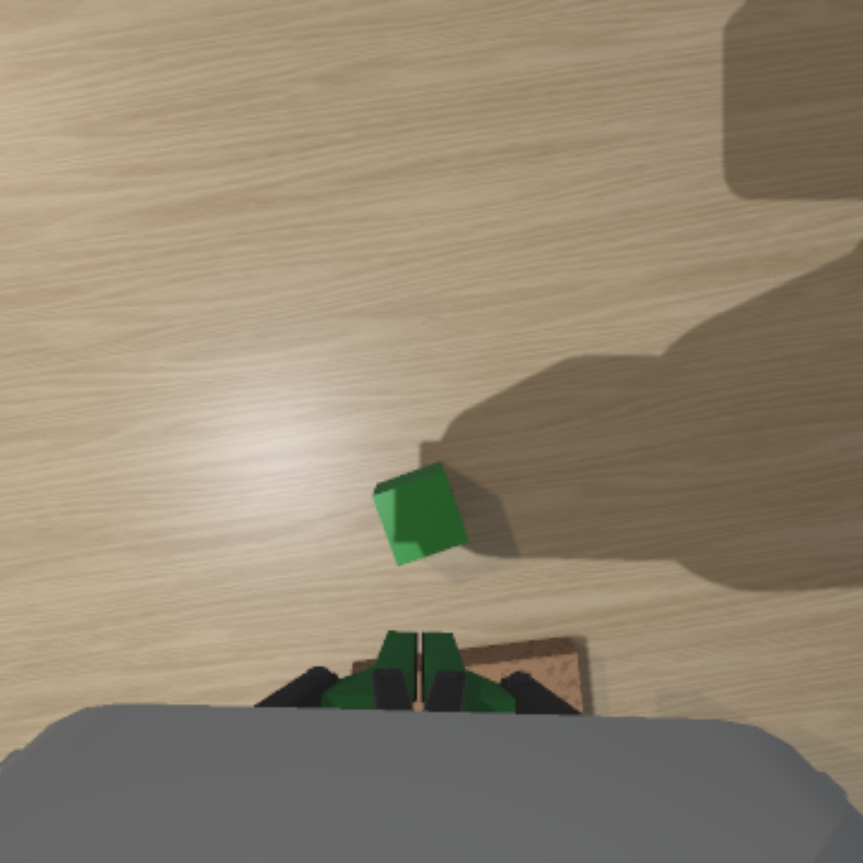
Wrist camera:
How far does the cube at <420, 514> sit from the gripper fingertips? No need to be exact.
4 in
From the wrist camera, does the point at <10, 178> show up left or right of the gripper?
left
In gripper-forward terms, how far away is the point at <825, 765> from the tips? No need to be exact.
5 in
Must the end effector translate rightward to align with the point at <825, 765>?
yes
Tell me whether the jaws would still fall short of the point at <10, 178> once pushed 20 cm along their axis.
no
